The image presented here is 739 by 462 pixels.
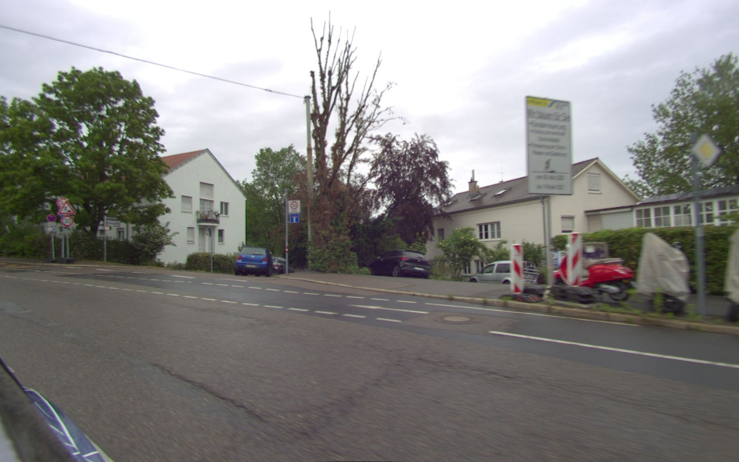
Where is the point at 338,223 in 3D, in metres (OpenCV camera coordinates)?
(-1.39, -0.33, 20.69)

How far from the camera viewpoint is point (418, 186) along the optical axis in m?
30.0

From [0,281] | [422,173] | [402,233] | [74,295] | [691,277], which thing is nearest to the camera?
[691,277]

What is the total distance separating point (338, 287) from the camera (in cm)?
1205

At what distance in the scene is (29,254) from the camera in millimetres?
25552

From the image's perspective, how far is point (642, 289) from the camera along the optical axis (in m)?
6.87

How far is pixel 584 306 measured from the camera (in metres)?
7.24

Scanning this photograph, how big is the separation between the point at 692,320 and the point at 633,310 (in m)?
0.79

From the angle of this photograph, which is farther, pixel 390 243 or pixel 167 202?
pixel 167 202

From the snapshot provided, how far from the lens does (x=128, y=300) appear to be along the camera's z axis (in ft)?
31.0

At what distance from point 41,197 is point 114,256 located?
620cm

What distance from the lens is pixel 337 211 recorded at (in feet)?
61.9

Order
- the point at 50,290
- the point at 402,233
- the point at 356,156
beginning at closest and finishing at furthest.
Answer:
the point at 50,290 → the point at 356,156 → the point at 402,233

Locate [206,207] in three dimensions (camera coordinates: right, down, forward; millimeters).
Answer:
(-14952, -2031, 36534)

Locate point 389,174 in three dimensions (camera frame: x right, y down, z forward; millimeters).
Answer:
(2090, -4341, 30897)

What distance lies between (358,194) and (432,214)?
11.3 meters

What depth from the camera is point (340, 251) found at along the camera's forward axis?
18.1 metres

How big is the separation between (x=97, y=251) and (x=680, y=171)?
4131 centimetres

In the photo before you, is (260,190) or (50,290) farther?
(260,190)

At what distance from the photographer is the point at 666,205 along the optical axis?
68.7 feet

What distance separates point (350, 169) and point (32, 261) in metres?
21.7

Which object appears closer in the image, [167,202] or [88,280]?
[88,280]

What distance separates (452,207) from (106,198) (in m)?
26.7
